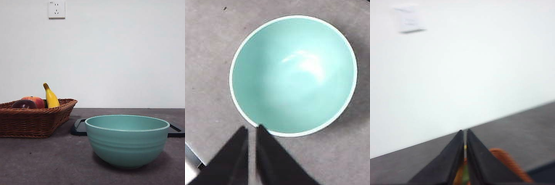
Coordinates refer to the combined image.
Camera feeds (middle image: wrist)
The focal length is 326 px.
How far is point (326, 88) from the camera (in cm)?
34.0
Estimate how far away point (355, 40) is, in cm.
35.7
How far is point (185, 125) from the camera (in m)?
0.38
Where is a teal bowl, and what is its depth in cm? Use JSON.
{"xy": [294, 75], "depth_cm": 35.9}
